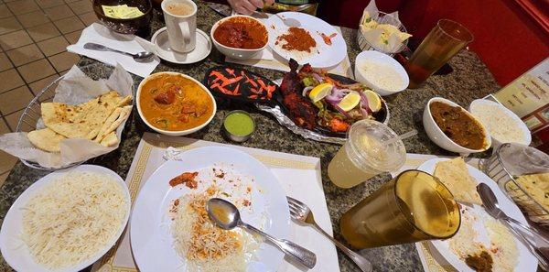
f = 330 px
Quick check: width of the tall drinking glass at pixel [403, 212]?
Answer: The tall drinking glass at pixel [403, 212] has a width of 86 millimetres.
The spoon at pixel [233, 220] is how far from the camera?
Answer: The depth at the spoon at pixel [233, 220] is 487 millimetres.
Can u tell how long the spoon at pixel [233, 220] is
Answer: The estimated length of the spoon at pixel [233, 220] is 182 millimetres.
Distance between the aluminum foil at pixel [296, 128] and the tall drinking glass at pixel [403, 212] please
Answer: The real-world distance between the aluminum foil at pixel [296, 128] and the tall drinking glass at pixel [403, 212] is approximately 276 millimetres.
